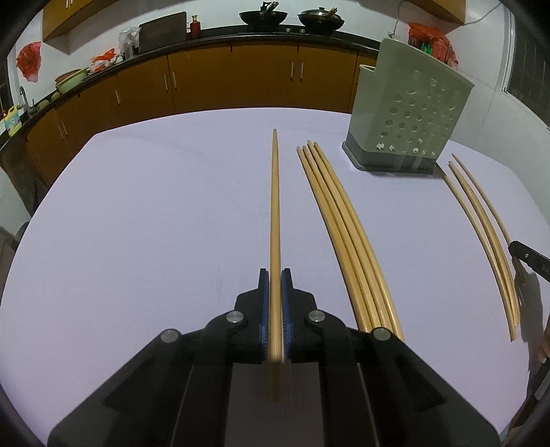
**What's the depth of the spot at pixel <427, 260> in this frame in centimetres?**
14.2 cm

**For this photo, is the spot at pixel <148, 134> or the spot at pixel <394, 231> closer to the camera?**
the spot at pixel <394, 231>

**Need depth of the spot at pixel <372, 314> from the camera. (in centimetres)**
11.2 cm

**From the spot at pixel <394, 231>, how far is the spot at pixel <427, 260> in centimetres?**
4.0 cm

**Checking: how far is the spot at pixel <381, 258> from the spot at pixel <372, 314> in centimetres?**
4.8 cm

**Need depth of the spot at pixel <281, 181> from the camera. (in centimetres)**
19.4 cm

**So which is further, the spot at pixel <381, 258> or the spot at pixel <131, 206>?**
the spot at pixel <131, 206>

